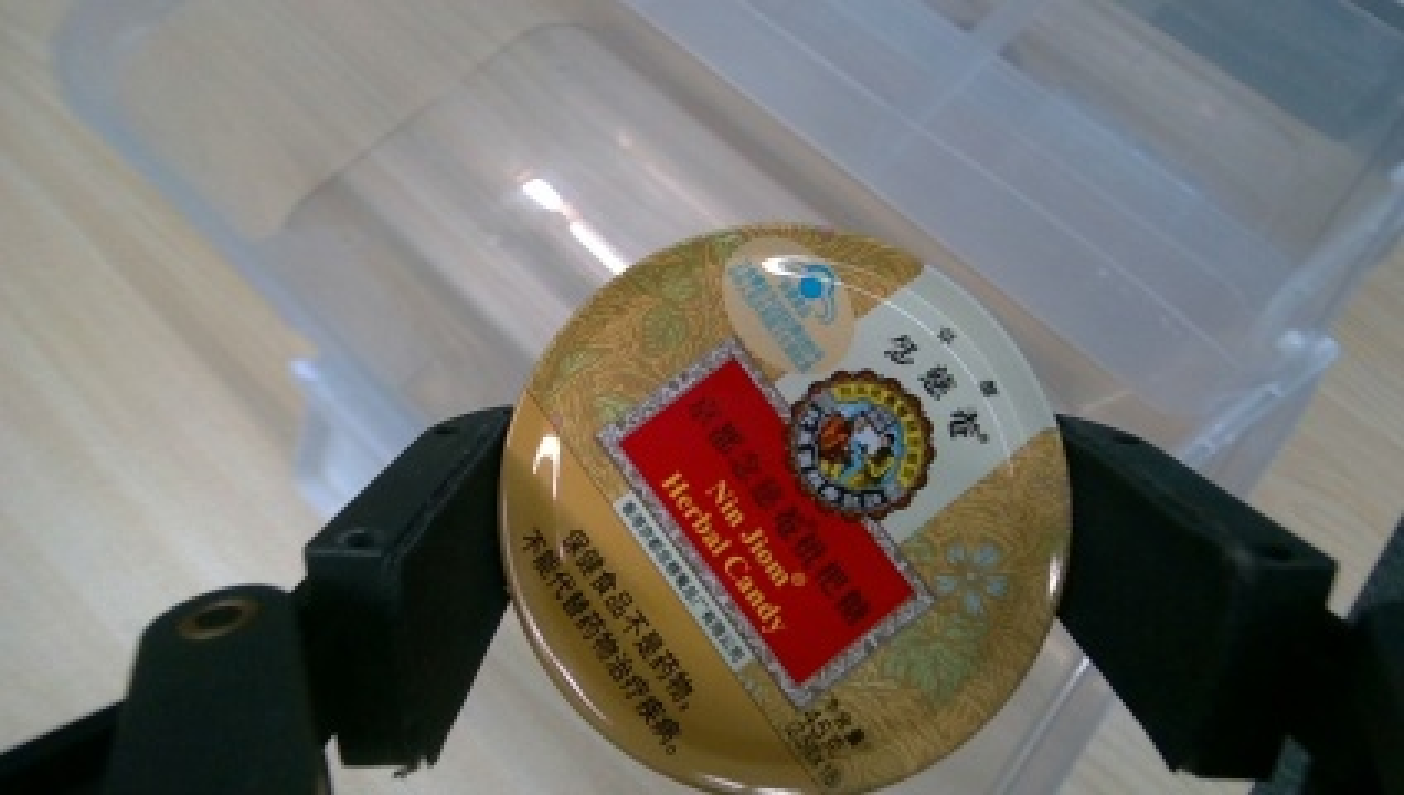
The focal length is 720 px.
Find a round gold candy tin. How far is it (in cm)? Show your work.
Location: (786, 521)
Endpoints: (501, 508), (1067, 508)
Apparent size = 1067 − 501 = 566 px
True size ≈ 5.9 cm
Distance from the camera = focal length × true size / apparent size = 720 × 5.9 / 566 = 7.5 cm
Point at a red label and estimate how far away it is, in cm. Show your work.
Location: (806, 571)
Endpoints: (675, 398), (856, 639)
Apparent size = √((856 − 675)² + (639 − 398)²) = 301 px
True size ≈ 3.0 cm
Distance from the camera = focal length × true size / apparent size = 720 × 3.0 / 301 = 7.2 cm
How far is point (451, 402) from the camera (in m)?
0.275
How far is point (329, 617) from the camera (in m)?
0.063
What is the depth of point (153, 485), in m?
0.260
